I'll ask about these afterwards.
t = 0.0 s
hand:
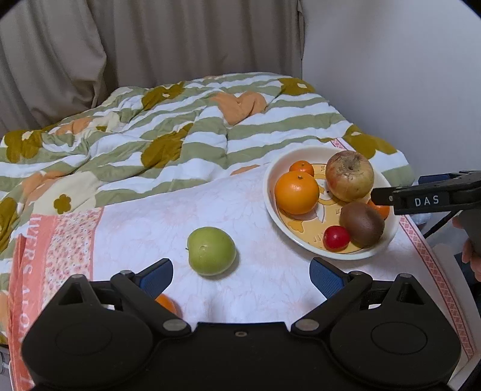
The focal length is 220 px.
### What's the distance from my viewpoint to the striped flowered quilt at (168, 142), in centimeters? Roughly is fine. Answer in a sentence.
The depth is 67 centimetres.

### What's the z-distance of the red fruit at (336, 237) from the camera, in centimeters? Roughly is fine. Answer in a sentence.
That's 25 centimetres.

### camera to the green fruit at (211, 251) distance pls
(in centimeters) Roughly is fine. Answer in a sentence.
It's about 23 centimetres away.

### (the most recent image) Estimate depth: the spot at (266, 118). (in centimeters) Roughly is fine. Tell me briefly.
80 centimetres, roughly.

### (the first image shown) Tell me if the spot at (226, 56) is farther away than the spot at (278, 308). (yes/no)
yes

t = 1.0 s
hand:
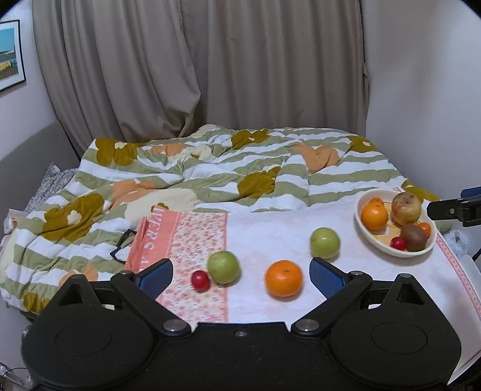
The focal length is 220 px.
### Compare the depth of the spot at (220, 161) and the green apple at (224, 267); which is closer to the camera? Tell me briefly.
The green apple at (224, 267), by the look of it.

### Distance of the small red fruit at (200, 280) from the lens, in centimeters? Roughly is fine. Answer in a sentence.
It's about 34 centimetres away.

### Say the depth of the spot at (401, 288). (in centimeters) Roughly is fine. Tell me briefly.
Depth: 8 centimetres.

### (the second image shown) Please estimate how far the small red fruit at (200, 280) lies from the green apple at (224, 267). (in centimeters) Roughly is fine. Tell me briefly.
5 centimetres

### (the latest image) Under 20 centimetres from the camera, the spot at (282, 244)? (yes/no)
no

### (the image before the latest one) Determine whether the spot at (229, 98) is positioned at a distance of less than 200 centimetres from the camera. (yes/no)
yes

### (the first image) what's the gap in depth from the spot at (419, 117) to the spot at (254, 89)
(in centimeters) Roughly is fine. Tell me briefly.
Looks like 34 centimetres.

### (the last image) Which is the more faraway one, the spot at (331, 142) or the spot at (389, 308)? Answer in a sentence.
My answer is the spot at (331, 142).

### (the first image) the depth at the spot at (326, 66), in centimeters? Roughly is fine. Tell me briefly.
Around 94 centimetres.

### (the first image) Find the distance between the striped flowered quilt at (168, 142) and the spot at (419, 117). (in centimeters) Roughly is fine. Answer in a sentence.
They're about 88 centimetres apart.

